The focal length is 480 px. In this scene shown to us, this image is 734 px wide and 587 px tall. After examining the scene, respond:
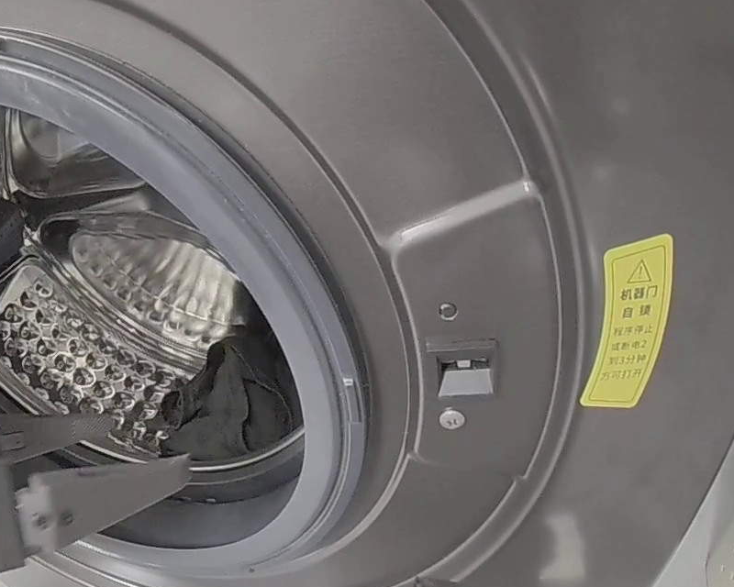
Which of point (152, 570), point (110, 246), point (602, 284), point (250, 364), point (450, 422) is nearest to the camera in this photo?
point (602, 284)

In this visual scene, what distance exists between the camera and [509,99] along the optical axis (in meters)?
0.110

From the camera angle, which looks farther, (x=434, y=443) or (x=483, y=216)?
(x=434, y=443)

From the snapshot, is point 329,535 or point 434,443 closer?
point 434,443

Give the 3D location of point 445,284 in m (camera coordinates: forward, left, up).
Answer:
(0.141, -0.022, 0.003)

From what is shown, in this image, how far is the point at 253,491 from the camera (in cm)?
27.8

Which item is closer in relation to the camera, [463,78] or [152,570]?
[463,78]

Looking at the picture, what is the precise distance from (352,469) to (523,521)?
7.3cm

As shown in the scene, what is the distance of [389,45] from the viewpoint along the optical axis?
0.106 m

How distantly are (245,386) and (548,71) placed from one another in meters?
0.349

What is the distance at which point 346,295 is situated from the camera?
0.147 m

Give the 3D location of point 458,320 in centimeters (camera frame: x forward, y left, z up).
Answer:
(14.6, -2.7, -0.8)

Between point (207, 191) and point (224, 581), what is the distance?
10.05 inches

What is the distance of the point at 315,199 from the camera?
13.2cm

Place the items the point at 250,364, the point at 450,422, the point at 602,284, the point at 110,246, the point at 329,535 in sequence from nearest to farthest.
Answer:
the point at 602,284 → the point at 450,422 → the point at 329,535 → the point at 250,364 → the point at 110,246

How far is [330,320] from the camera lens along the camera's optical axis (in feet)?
0.485

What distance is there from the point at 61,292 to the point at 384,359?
47.4cm

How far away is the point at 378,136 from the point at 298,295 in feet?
0.171

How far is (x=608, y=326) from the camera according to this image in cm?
13.5

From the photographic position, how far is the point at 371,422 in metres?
0.173

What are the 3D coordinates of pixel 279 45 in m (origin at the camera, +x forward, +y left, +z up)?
(0.108, 0.017, 0.060)

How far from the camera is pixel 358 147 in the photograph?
0.122 meters

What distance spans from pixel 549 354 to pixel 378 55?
0.094m
